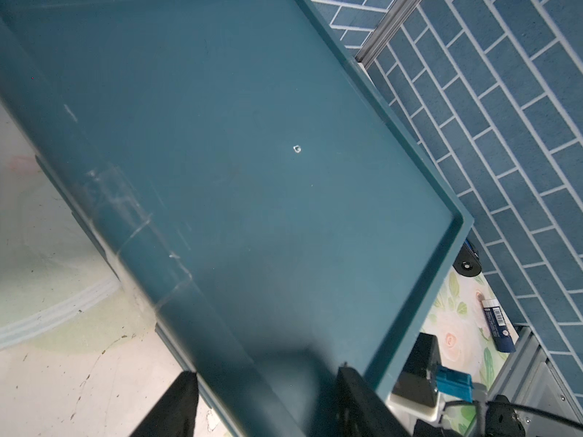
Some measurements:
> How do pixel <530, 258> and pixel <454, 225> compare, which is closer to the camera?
Pixel <454, 225>.
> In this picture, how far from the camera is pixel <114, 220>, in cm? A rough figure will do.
About 7 cm.
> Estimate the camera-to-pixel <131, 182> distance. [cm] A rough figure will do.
About 8 cm.
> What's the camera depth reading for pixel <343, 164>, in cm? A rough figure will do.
About 14 cm.
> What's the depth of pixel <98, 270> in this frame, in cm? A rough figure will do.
About 24 cm.
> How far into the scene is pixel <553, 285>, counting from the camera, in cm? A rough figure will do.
About 57 cm.
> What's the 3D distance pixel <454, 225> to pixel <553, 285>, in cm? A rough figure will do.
About 61 cm.
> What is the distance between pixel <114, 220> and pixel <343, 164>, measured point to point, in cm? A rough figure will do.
About 11 cm.
